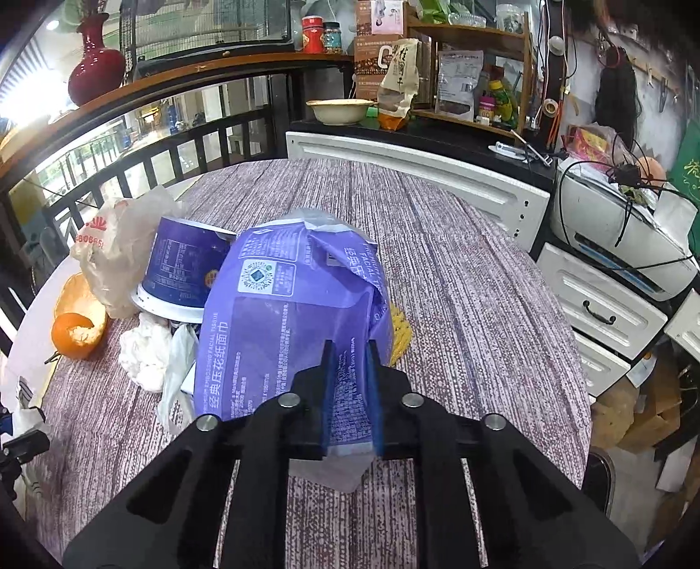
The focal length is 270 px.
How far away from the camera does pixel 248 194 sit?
396 millimetres

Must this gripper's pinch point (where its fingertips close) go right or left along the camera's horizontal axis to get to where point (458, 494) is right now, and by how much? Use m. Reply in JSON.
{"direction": "right", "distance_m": 0.022}

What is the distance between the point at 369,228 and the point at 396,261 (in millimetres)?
68

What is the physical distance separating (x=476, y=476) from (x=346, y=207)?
335mm

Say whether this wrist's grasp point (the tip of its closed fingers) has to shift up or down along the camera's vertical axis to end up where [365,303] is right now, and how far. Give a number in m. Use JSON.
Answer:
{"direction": "up", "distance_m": 0.028}

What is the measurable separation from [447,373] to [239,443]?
0.488ft

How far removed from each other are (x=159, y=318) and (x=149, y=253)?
0.151ft

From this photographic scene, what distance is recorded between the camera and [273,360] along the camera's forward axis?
0.106 meters

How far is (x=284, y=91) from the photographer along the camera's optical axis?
1085mm

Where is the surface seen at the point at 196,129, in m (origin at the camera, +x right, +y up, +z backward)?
(-0.752, 0.747, -0.990)

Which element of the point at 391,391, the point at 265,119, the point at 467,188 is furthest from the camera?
the point at 265,119

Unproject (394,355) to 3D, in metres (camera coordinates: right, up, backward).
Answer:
(0.030, -0.049, -0.180)

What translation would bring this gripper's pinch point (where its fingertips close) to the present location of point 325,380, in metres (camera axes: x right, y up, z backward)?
(-0.010, 0.003, 0.040)

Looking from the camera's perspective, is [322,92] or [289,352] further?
[322,92]

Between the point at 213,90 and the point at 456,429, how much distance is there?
1535 mm

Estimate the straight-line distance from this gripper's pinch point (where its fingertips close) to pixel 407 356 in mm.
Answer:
69

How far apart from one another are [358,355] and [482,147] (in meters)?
0.617

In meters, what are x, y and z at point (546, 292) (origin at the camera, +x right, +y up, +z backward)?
(0.200, -0.009, -0.224)

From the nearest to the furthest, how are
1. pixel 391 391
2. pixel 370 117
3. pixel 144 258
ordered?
pixel 391 391
pixel 144 258
pixel 370 117

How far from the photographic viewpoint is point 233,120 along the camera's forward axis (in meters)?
1.119

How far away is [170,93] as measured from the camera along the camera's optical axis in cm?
60.8

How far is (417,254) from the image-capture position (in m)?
0.271

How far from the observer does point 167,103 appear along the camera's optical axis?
2.705 ft

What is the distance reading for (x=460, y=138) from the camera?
0.564 meters

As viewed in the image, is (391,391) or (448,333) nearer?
(391,391)

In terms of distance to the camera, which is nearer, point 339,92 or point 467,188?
point 467,188

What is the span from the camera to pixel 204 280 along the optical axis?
0.160 metres
